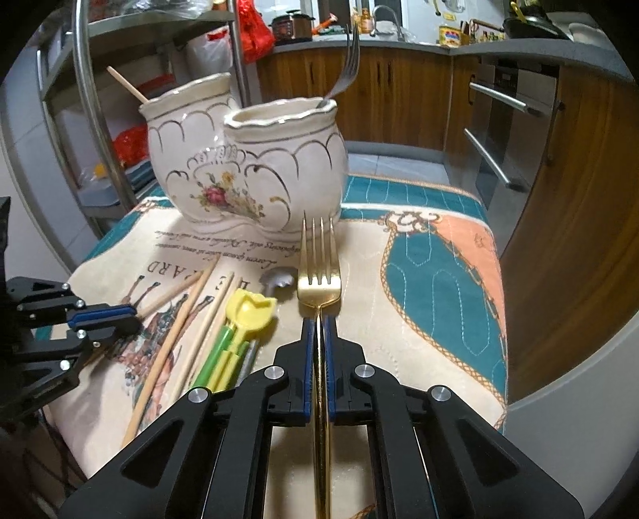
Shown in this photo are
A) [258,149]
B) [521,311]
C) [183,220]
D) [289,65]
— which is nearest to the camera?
[258,149]

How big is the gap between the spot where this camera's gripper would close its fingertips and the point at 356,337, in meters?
0.021

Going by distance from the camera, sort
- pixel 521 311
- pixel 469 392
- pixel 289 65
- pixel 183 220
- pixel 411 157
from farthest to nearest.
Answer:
pixel 411 157
pixel 289 65
pixel 521 311
pixel 183 220
pixel 469 392

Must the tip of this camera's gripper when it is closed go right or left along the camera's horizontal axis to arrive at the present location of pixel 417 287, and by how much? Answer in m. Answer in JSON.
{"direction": "right", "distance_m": 0.063}

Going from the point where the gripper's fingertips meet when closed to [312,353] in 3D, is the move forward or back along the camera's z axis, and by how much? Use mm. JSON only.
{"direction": "back", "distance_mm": 36}

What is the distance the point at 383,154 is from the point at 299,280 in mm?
1583

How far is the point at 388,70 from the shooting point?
104.9cm

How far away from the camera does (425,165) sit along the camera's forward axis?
138.1 cm

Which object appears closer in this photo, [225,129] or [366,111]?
[225,129]

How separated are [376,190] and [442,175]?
133.8cm

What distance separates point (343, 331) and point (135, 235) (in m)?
0.256

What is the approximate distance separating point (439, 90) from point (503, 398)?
5.114 feet

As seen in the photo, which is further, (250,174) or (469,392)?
(250,174)

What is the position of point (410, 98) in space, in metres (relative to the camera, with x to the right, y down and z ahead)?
(0.536, -0.982, 1.142)

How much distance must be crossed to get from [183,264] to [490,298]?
0.239m

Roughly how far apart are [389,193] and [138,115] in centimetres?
92.2

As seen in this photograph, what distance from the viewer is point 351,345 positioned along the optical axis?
98 mm

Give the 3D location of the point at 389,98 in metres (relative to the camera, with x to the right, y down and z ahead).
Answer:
(0.416, -0.987, 1.184)

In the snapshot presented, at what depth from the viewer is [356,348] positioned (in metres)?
0.097

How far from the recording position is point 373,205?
0.713 ft

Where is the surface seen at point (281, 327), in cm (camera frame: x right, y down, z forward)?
(-2.3, 3.8, 14.3)

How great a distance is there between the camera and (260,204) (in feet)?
0.530

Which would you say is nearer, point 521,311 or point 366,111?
point 521,311

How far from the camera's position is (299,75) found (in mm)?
1196

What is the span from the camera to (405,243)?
0.600ft

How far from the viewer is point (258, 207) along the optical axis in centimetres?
16.5

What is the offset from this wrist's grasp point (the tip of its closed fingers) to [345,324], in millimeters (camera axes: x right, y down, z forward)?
(14, -1, 12)
